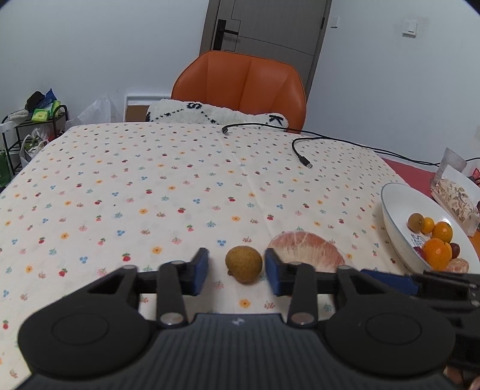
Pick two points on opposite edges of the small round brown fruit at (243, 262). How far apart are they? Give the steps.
Actual size ≈ 2.8 cm
Edges: (243, 245), (243, 283)
Size in the image = 283 − 245 = 38 px
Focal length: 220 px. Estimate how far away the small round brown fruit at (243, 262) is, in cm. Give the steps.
Depth = focal length × actual size ÷ size in the image = 220 × 2.8 ÷ 38 = 16.2 cm
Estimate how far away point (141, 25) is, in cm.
104.2
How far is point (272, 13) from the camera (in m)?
1.143
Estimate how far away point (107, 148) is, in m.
0.284
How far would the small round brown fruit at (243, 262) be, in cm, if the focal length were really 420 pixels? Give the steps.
Depth = focal length × actual size ÷ size in the image = 420 × 2.8 ÷ 38 = 30.9 cm
